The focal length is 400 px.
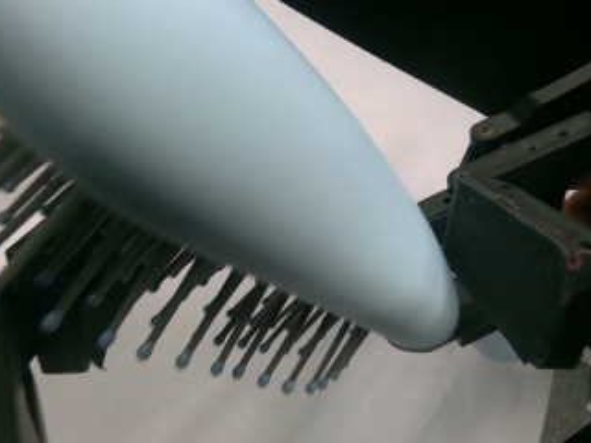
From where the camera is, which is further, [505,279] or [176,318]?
[176,318]

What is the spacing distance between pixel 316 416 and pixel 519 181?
129 mm

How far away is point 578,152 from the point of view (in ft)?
0.430

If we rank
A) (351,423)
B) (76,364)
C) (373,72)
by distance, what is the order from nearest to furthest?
(76,364), (351,423), (373,72)

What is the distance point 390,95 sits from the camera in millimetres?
411

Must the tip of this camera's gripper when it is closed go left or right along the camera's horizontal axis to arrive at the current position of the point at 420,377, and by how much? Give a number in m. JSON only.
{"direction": "right", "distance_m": 0.065}

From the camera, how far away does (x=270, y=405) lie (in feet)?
0.588

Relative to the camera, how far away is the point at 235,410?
0.569 feet

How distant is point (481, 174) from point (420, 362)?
0.402 ft

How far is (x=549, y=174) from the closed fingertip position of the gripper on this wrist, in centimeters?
8.9

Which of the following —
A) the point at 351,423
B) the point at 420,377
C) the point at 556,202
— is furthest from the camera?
the point at 420,377

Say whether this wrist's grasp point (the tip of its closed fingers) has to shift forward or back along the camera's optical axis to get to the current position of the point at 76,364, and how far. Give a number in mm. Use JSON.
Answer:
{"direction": "back", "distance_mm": 31}

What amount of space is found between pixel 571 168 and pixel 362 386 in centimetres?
13.1

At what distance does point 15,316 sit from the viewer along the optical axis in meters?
0.066

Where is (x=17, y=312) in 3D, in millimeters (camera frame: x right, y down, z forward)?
(-49, 16, 68)

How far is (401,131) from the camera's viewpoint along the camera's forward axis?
1.223 ft

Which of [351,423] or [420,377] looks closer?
[351,423]

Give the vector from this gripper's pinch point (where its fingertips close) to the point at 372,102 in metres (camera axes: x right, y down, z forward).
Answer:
(0.074, -0.111, 0.285)

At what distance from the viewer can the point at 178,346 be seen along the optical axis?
18.4cm

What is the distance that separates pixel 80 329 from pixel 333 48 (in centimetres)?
43.5

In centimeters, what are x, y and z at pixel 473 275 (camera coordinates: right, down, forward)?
(4.3, 1.3, 9.8)

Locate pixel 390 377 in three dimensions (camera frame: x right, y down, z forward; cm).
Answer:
(4.8, 8.0, 20.6)

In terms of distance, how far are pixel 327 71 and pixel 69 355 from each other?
38.5 cm

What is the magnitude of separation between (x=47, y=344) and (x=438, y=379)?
196 mm

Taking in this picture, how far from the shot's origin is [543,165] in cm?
13.2

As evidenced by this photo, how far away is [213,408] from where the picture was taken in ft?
0.562
